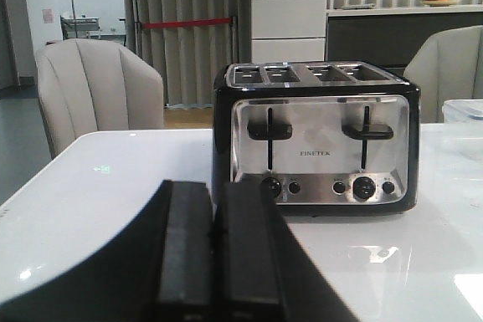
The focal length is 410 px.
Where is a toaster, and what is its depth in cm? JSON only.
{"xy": [321, 132], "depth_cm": 50.5}
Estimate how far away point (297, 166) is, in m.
0.52
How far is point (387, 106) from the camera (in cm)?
49.2
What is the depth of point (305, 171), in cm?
51.9
